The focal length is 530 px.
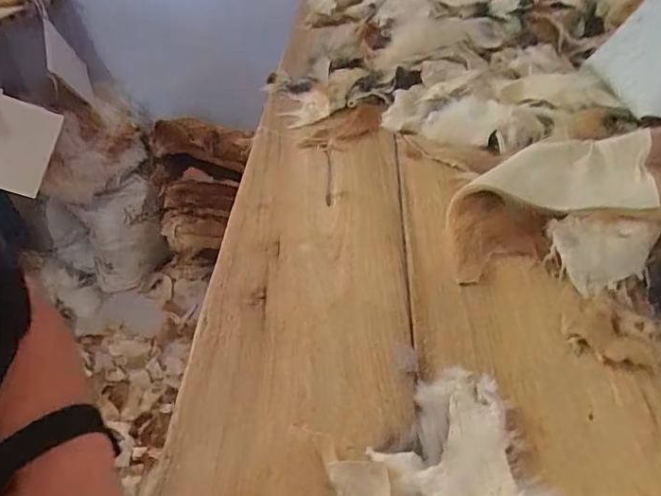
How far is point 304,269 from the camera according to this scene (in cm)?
58.3

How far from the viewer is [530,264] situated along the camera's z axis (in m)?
0.557

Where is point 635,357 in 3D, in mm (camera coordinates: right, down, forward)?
(264, 95, 472)

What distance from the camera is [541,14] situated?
903mm

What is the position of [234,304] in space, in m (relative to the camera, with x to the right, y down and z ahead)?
(-0.098, 0.058, 0.539)

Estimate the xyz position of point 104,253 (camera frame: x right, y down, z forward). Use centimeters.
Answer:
(-73.6, 1.7, 169.9)

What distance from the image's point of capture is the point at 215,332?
51.6 cm

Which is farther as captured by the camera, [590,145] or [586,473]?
[590,145]

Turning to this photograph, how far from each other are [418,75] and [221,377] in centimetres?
56.8

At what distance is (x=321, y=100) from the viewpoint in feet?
2.770

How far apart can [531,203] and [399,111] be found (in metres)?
0.275

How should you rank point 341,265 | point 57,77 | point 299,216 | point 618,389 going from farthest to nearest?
point 57,77
point 299,216
point 341,265
point 618,389

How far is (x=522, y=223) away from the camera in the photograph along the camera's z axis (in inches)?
23.08

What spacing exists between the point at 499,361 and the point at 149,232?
4.785 feet

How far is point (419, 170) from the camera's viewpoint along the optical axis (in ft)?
2.351

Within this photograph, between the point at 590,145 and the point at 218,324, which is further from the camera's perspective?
the point at 590,145

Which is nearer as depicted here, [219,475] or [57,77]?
[219,475]

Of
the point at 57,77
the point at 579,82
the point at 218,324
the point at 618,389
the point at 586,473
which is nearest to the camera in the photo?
the point at 586,473

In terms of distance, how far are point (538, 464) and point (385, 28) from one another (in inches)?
30.20

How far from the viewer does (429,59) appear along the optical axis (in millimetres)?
842

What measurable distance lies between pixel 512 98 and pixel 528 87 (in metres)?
0.026

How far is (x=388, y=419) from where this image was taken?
1.434 feet

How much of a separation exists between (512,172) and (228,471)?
0.438 m
